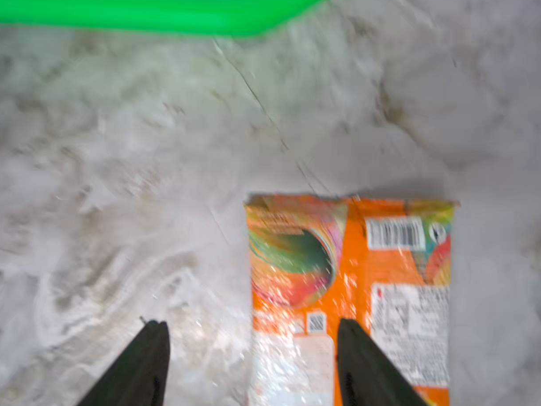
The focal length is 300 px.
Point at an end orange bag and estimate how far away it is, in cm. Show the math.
Location: (352, 258)
Opposite edges: (253, 314), (447, 314)
Apparent span = 447 − 253 = 194 px
True span ≈ 12.4 cm
Depth = focal length × true span / apparent span = 300 × 12.4 / 194 = 19.2 cm
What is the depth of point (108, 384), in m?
0.067
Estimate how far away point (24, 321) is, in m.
0.227
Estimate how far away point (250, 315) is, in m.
0.213
